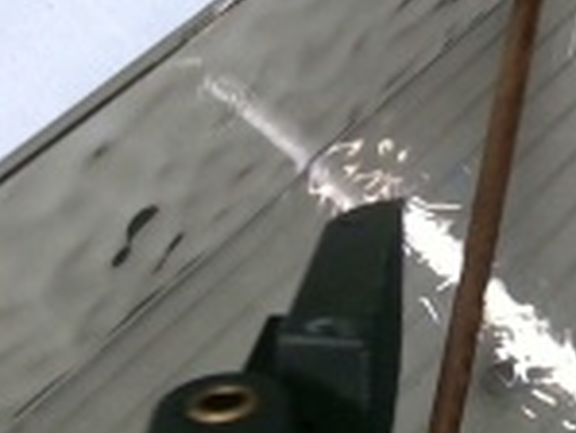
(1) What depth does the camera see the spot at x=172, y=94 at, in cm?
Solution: The spot at x=172, y=94 sits about 16.9 cm away.
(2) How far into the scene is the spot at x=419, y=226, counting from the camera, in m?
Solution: Estimated at 0.215 m.
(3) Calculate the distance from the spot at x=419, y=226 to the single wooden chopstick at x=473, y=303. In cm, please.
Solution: Best guess: 2.6 cm.
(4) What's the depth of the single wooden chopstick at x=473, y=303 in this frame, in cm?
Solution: I'd estimate 20.1 cm.
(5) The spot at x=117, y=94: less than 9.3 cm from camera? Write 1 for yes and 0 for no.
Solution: 0
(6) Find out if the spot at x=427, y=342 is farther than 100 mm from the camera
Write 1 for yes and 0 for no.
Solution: 1
